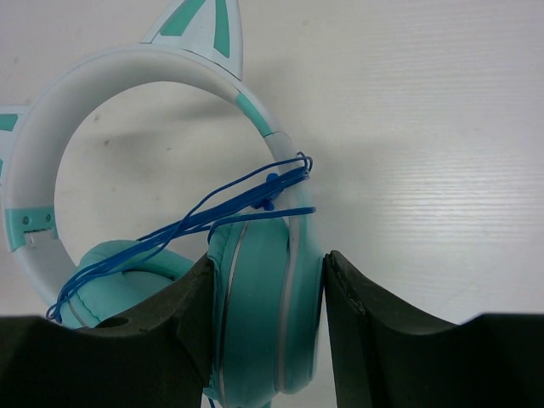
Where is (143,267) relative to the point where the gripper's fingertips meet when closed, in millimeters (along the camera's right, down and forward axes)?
(-62, 6, 11)

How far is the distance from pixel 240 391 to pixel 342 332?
0.153 ft

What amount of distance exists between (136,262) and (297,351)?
0.086 m

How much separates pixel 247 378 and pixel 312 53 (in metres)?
0.248

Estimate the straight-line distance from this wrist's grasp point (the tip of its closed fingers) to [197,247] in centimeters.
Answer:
17.8

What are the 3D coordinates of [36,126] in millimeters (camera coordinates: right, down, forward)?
(-125, -42, 173)

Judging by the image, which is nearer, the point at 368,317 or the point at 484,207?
the point at 368,317

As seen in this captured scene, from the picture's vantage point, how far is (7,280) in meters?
0.373

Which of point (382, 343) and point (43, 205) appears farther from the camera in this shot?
point (43, 205)

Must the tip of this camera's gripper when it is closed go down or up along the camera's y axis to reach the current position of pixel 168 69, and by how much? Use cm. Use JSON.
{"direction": "up", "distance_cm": 8.6}

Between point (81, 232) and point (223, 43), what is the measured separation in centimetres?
28.5

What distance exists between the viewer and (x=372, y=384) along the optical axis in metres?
0.071

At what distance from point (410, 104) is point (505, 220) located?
0.112 metres

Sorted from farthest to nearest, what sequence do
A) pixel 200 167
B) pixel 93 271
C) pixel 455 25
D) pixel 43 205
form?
pixel 200 167
pixel 455 25
pixel 43 205
pixel 93 271

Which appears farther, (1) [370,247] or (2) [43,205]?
(1) [370,247]

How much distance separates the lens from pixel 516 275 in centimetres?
24.7

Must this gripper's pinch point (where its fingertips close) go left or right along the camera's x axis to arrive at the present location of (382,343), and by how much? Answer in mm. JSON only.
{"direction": "right", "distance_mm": 22}

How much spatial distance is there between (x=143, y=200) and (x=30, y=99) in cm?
17.3

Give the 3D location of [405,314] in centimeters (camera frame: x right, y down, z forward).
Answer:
(3.0, 2.5, 7.7)

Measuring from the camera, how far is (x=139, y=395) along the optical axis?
0.199 ft

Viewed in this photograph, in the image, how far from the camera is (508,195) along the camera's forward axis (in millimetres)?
245

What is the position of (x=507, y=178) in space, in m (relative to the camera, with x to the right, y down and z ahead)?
(0.171, -0.020, 0.245)

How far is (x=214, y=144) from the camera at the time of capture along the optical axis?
301 mm

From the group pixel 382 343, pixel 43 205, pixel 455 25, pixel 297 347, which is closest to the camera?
pixel 382 343

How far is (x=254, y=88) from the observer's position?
0.290 m

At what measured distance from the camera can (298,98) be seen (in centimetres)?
28.1

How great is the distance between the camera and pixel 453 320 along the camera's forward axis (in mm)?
259
